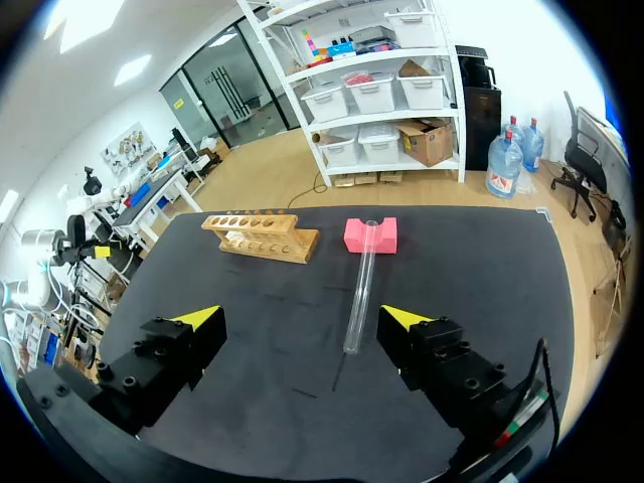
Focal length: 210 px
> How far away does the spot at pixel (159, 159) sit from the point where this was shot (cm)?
The spot at pixel (159, 159) sits about 359.1 centimetres away.
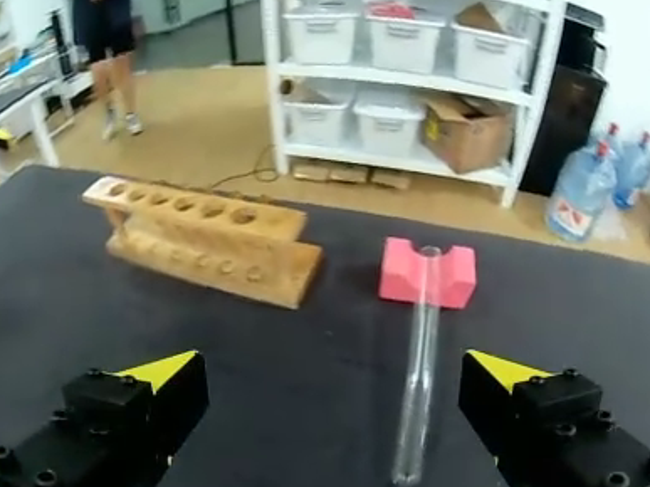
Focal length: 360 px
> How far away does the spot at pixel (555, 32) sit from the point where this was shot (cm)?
The spot at pixel (555, 32) sits about 94.3 centimetres away.
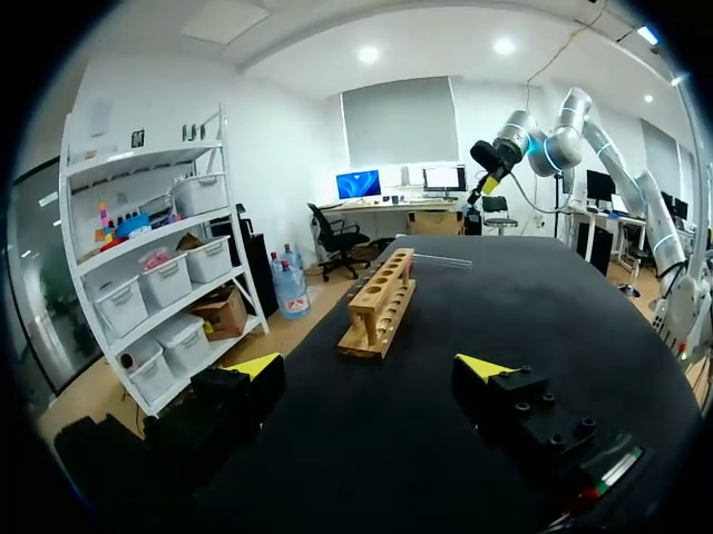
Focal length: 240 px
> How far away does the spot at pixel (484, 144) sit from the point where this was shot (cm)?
The spot at pixel (484, 144) sits about 47.0 centimetres away.
